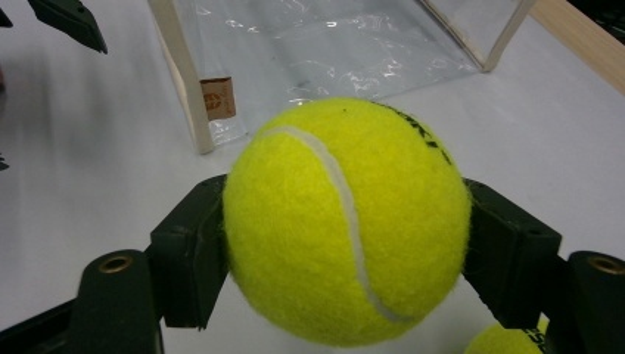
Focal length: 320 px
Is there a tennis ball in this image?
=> Yes.
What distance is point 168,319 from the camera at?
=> 7.0 centimeters.
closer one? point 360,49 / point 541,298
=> Point 541,298.
